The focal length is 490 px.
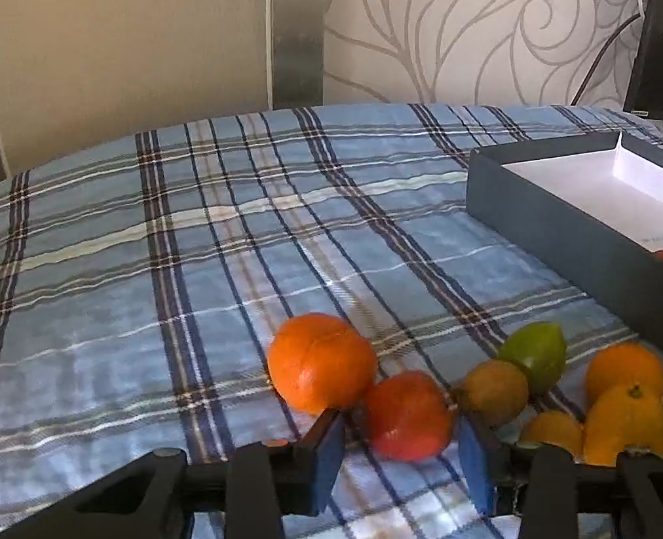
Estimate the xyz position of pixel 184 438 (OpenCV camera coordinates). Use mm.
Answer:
(-55, 60, 165)

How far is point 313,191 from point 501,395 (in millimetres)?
201

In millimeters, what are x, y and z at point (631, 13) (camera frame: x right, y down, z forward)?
(444, -415, 581)

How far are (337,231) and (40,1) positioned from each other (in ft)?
1.181

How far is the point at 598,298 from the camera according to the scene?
21.9 centimetres

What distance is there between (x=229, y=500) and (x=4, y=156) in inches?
18.64

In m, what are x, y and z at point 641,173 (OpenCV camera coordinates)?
(0.243, -0.082, 0.330)

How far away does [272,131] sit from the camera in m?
0.363

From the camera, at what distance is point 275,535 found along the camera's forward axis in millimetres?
66

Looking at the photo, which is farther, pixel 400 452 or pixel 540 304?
pixel 540 304

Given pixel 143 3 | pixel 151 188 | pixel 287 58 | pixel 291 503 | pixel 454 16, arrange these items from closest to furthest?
1. pixel 291 503
2. pixel 151 188
3. pixel 143 3
4. pixel 287 58
5. pixel 454 16

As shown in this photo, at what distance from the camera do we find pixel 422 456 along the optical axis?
14.5cm

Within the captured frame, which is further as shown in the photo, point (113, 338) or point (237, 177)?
point (237, 177)

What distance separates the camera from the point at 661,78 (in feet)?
1.846

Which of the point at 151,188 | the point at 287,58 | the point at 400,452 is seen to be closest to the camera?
the point at 400,452

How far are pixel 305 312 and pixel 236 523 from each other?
0.154 metres

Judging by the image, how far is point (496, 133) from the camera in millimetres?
413

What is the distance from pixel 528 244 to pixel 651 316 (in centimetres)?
8.3

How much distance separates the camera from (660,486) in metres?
0.068

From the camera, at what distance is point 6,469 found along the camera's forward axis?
0.487 feet

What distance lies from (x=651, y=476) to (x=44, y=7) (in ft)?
1.669

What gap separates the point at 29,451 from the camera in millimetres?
156

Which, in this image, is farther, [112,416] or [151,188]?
[151,188]
